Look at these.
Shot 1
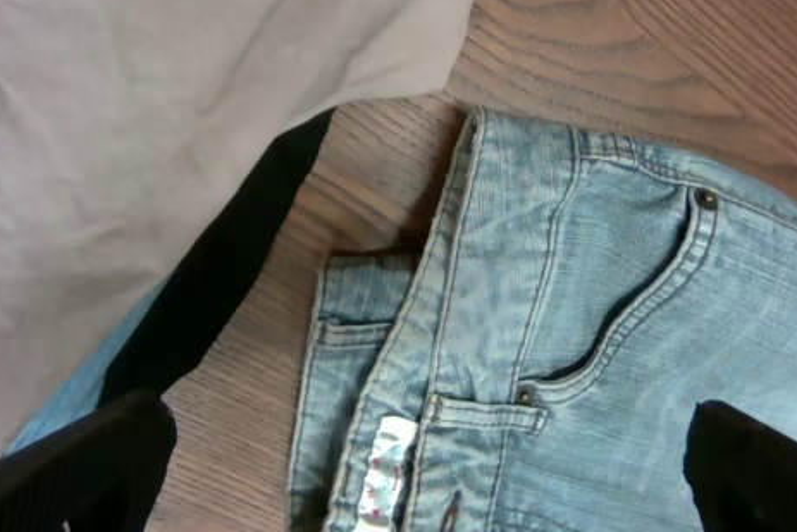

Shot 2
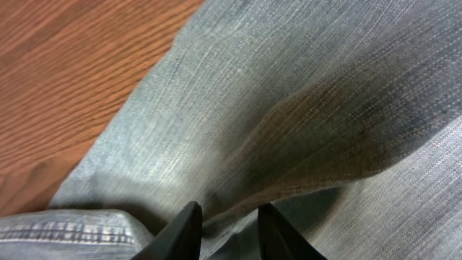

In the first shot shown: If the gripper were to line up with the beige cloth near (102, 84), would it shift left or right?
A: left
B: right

A

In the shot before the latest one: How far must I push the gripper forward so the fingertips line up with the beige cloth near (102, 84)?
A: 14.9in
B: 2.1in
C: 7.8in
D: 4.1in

D

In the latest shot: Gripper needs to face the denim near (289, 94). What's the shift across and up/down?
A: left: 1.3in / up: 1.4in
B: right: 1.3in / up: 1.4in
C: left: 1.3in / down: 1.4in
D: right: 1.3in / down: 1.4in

B

